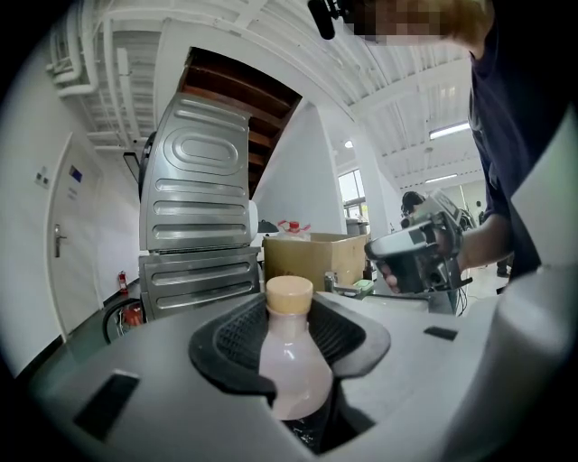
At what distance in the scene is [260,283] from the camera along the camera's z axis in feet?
2.17

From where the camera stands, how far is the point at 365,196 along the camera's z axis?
1751 millimetres

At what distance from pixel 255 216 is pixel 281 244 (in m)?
0.24

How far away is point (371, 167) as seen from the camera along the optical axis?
64.97 inches

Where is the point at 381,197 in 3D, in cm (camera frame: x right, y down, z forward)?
(122.5, -41.7, 157.9)

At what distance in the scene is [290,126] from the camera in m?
1.60

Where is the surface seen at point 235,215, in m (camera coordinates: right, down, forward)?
(-0.251, -0.063, 0.611)

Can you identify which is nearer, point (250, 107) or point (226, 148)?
point (226, 148)

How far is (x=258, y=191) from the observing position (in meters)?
2.25

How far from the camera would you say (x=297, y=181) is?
1547 millimetres

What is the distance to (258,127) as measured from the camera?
143.5cm

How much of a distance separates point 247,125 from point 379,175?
5.909ft

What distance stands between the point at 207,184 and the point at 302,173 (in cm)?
115.8

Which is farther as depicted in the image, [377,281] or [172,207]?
[377,281]

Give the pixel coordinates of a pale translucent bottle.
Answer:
(291,362)

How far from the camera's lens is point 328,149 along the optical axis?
3.975ft

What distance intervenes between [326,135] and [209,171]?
124.6 centimetres

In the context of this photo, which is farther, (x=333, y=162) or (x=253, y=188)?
(x=253, y=188)
